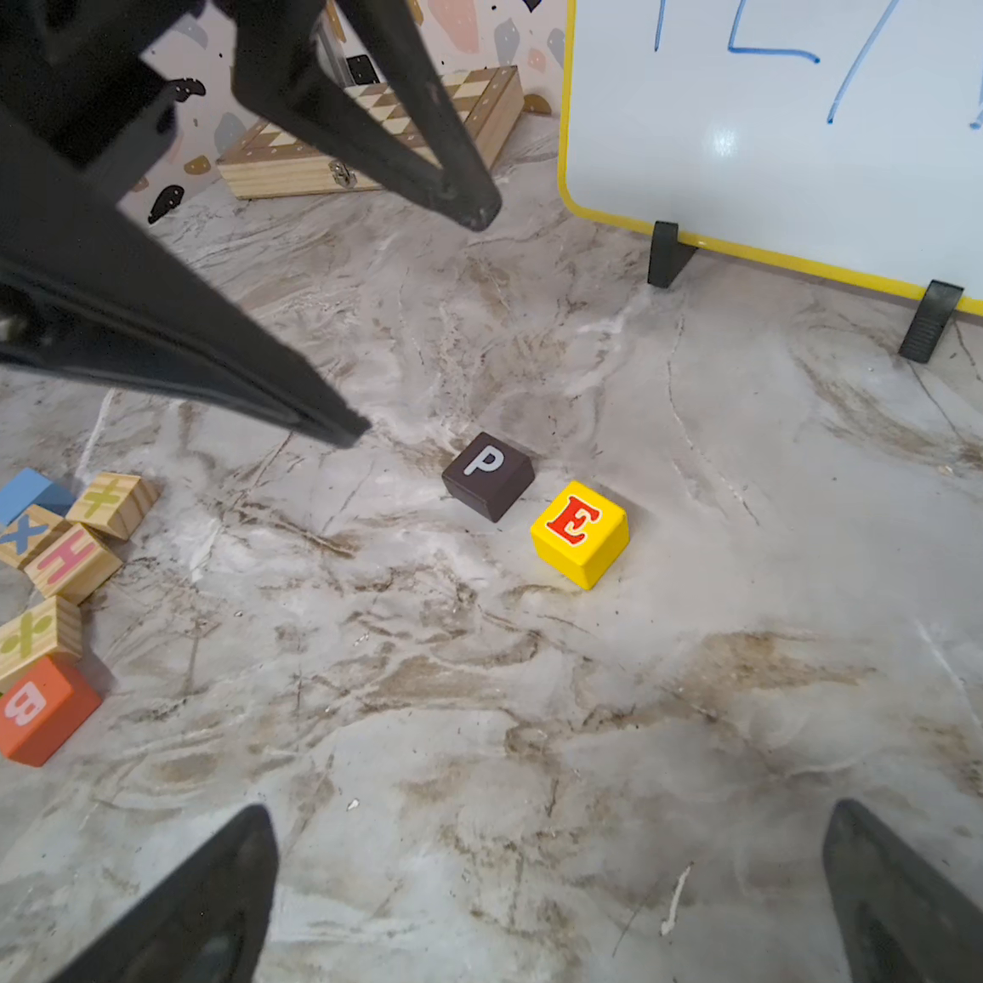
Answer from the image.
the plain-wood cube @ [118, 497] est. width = 3.3 cm.
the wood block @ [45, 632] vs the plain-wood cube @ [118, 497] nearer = The wood block.
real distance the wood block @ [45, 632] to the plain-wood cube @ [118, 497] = 6.9 cm.
